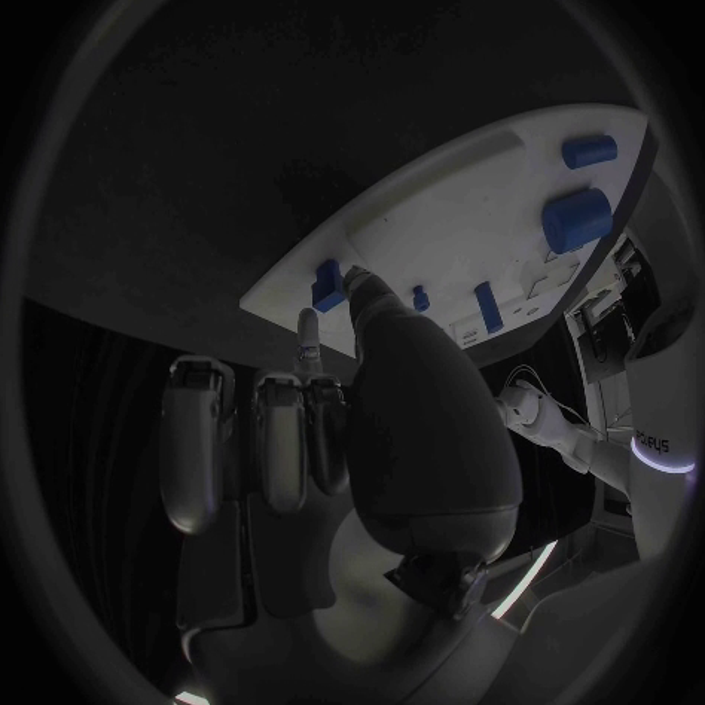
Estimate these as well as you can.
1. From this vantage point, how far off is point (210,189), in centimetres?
about 8.1 cm
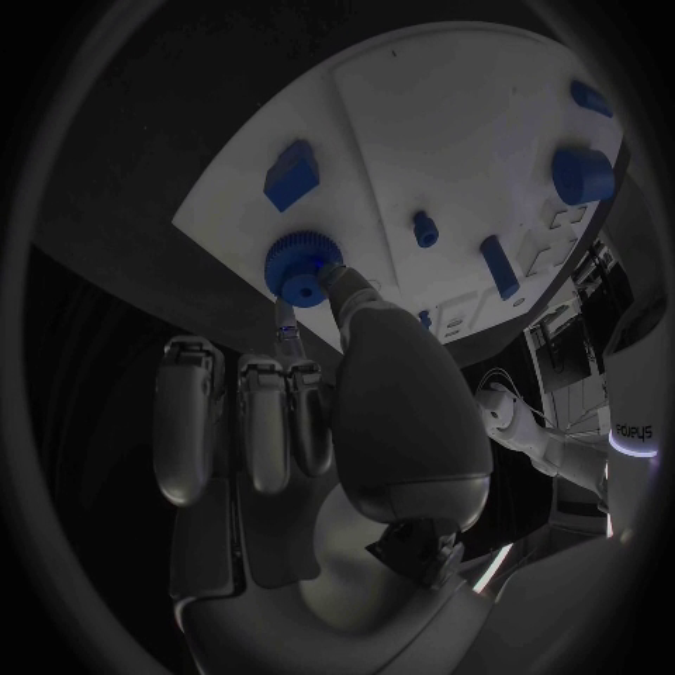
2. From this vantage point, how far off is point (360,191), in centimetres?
about 9.9 cm
